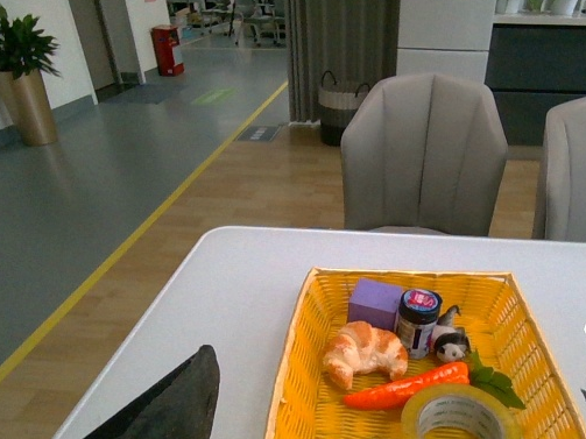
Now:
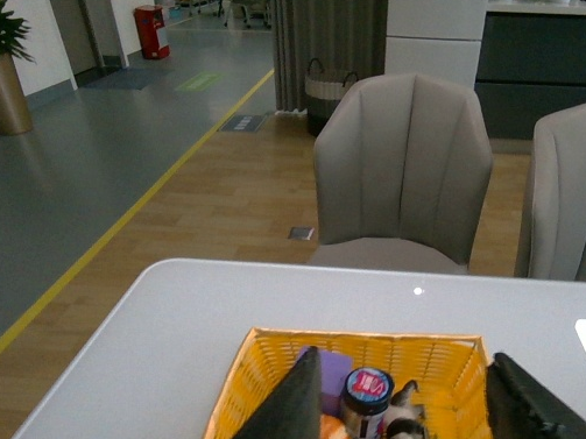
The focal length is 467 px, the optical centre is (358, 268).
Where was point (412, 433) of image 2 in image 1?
[458, 343]
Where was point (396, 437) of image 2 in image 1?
[444, 346]
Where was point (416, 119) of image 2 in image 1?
[437, 110]
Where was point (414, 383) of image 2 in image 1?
[456, 307]
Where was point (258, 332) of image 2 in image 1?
[317, 271]
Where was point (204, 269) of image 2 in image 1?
[254, 236]
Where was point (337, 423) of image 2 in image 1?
[393, 335]
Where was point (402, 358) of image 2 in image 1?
[443, 291]
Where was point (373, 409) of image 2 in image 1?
[425, 318]
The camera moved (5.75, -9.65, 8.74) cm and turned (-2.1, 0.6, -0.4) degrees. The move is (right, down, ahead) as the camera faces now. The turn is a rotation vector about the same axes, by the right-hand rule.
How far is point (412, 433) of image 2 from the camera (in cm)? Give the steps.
In image 1: (458, 343)
Lens distortion: small
With the camera's turn undone = (458, 343) rotated by (2.1, -0.6, 0.4) degrees = (452, 326)
Shift in y = 326 - 433 = -107 px
Pixels from centre = 326 - 268 = 58 px
Depth = (focal length × move down - pixels from centre × move ahead) / shift = (467 × (-9.65) - 58 × 8.74) / (-107) = (-4506.55 - 506.92) / (-107) = -5013.47 / (-107) = 46.9 cm
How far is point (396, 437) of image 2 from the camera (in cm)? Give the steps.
In image 1: (444, 346)
Lens distortion: small
With the camera's turn undone = (444, 346) rotated by (2.1, -0.6, 0.4) degrees = (438, 329)
Shift in y = 329 - 437 = -108 px
Pixels from centre = 329 - 268 = 61 px
Depth = (focal length × move down - pixels from centre × move ahead) / shift = (467 × (-9.65) - 61 × 8.74) / (-108) = (-4506.55 - 533.14) / (-108) = -5039.69 / (-108) = 46.7 cm
